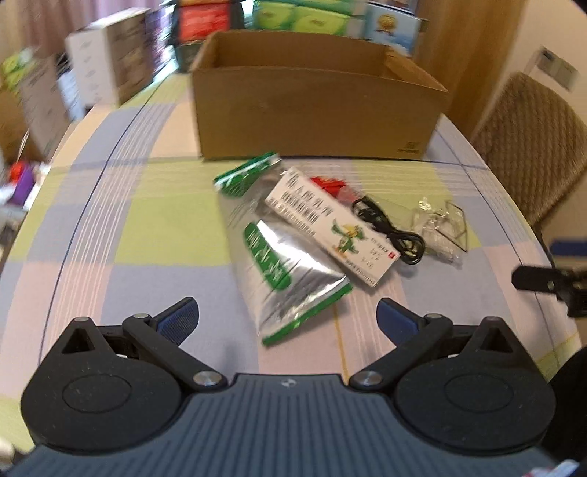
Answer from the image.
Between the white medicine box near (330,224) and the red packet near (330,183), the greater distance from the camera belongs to the red packet.
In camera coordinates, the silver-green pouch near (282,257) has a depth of 8.5 inches.
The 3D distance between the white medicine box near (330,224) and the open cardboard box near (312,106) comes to 6.2 inches.
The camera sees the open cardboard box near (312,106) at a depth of 11.9 inches.
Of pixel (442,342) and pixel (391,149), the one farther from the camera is pixel (391,149).
